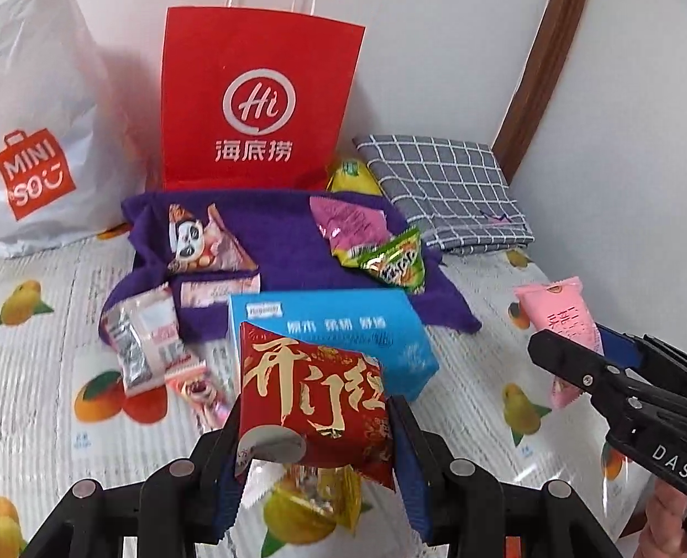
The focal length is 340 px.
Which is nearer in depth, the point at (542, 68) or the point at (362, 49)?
point at (362, 49)

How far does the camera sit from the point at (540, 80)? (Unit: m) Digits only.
0.56

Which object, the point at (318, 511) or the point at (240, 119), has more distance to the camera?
point at (240, 119)

